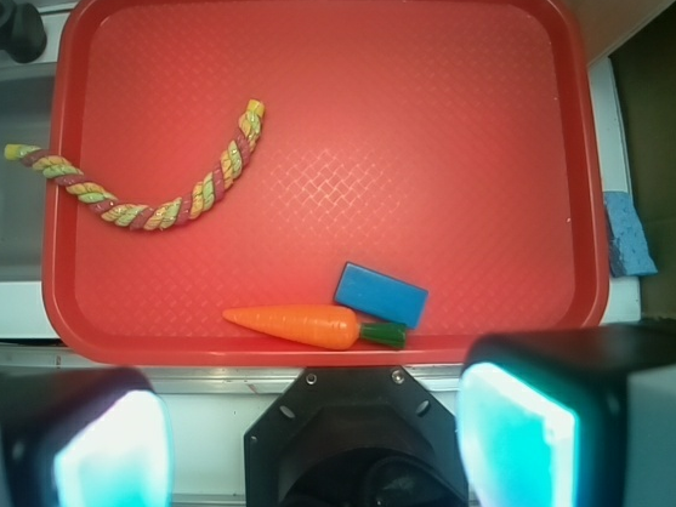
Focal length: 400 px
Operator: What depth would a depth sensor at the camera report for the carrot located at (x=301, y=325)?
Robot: About 271 mm.
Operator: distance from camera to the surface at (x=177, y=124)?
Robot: About 294 mm.
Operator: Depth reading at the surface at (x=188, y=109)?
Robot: About 296 mm.
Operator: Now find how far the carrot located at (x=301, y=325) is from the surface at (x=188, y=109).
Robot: About 183 mm.
